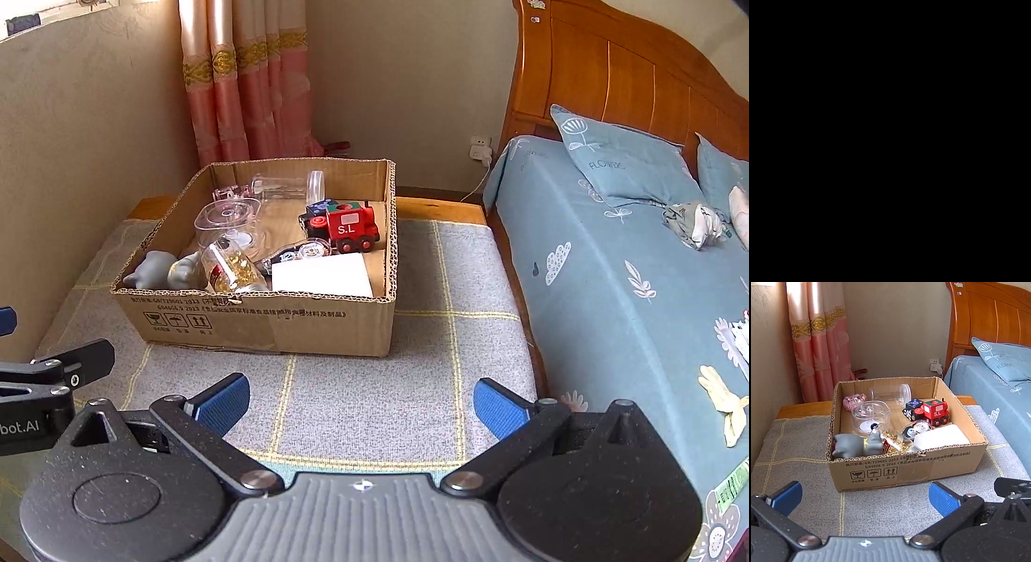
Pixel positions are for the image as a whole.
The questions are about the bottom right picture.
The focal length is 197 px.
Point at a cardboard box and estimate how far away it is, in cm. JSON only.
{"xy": [902, 470], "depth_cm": 28.4}
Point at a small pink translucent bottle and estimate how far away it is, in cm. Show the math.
Position in the image: (854, 401)
Opposite edges: (843, 407), (863, 394)
Apparent size = √((863 - 843)² + (407 - 394)²) = 24 px
True size ≈ 5.6 cm
Distance = focal length · true size / apparent size = 197 · 5.6 / 24 = 46.0 cm
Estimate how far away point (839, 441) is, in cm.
29.5
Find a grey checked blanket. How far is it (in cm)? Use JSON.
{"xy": [805, 444], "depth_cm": 38.4}
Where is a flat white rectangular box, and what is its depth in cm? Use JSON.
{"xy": [941, 438], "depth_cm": 31.4}
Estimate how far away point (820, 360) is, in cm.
63.8
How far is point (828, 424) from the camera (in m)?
0.431
